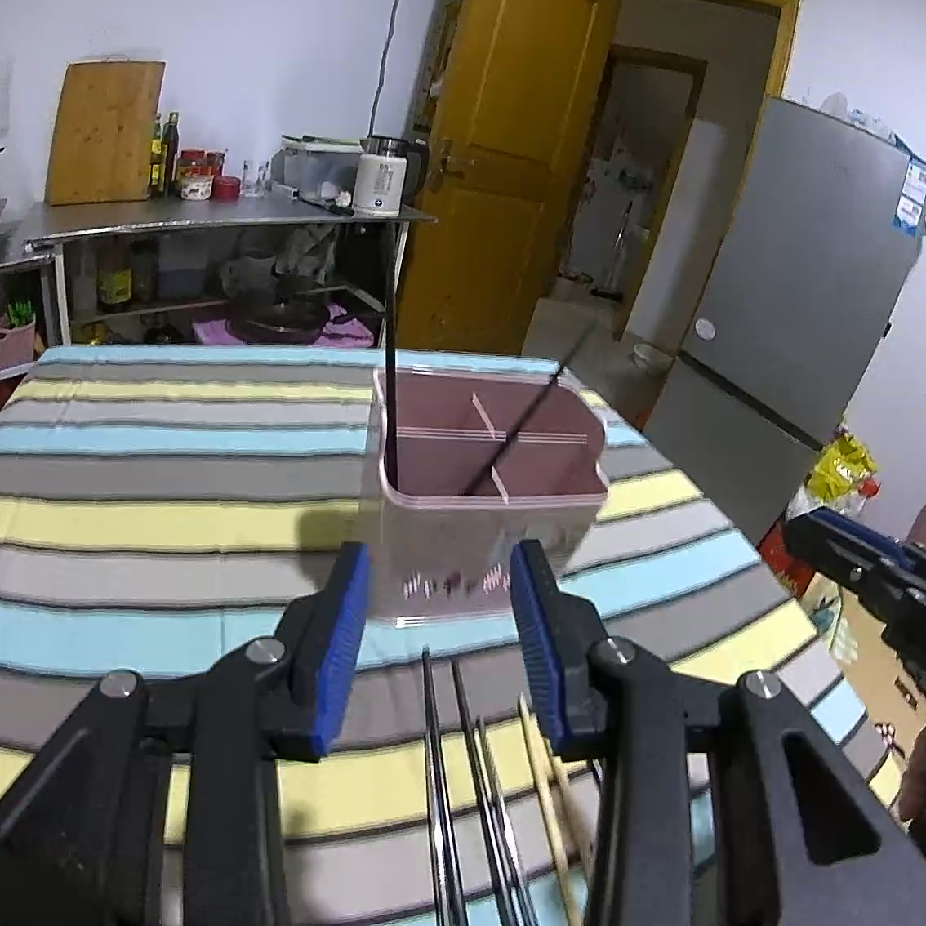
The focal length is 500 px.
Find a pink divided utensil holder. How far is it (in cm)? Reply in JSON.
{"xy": [442, 544], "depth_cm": 28.6}
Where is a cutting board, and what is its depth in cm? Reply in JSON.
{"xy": [106, 102], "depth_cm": 97.3}
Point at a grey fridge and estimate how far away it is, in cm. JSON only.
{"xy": [813, 260], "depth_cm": 89.7}
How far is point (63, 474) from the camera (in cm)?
33.5
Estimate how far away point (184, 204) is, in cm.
118.3
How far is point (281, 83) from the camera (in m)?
1.32
